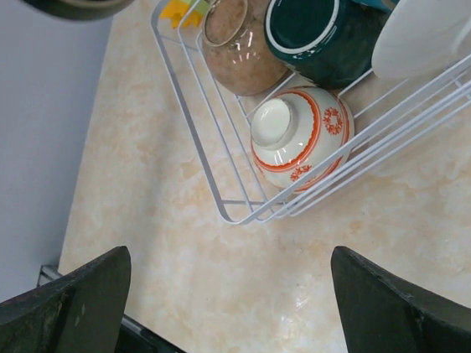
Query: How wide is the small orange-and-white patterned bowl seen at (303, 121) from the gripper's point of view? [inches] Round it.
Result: 4in
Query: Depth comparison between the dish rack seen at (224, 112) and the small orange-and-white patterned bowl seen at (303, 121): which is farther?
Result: the dish rack
